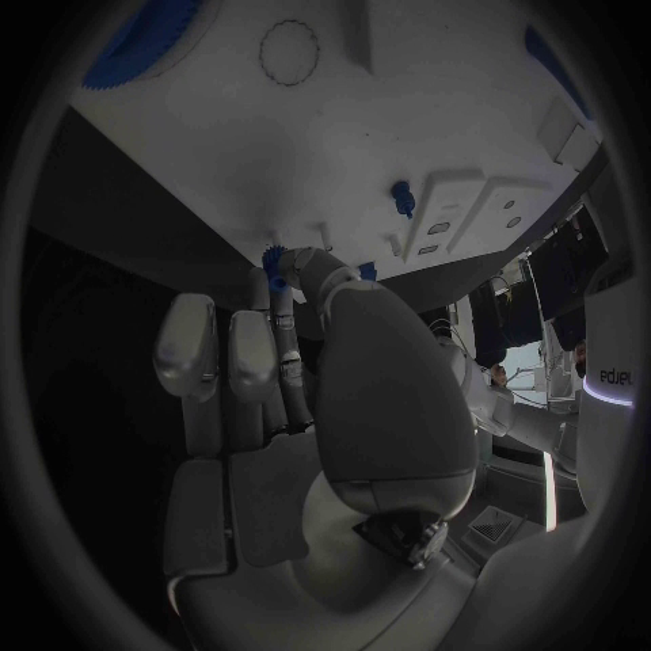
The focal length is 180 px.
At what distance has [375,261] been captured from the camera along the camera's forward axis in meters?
0.21

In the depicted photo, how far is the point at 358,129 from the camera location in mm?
73

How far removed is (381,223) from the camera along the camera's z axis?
0.15 meters

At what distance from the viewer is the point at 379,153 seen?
87mm

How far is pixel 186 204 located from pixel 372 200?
0.13 m

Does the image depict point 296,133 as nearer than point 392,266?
Yes

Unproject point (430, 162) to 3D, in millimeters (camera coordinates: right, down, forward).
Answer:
(74, -88, 91)

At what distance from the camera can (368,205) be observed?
127 mm

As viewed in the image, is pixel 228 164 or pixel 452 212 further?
pixel 452 212

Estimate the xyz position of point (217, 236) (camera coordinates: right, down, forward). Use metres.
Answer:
(-0.082, -0.056, 0.123)

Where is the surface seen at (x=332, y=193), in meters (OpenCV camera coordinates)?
(0.008, -0.073, 0.112)

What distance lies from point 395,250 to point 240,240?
145 millimetres

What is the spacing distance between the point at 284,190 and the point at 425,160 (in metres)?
0.10

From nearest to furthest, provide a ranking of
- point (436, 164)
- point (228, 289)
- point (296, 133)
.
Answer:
point (296, 133) < point (436, 164) < point (228, 289)

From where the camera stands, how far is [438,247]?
0.19 metres

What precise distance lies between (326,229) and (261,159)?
75mm

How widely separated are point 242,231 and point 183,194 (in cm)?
5.1

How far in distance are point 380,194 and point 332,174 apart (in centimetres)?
4.2

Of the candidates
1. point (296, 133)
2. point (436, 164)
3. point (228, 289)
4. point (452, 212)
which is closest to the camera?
point (296, 133)

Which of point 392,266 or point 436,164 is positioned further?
point 392,266

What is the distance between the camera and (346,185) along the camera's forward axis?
0.353ft

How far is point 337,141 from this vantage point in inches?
3.10

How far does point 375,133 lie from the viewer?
0.07m
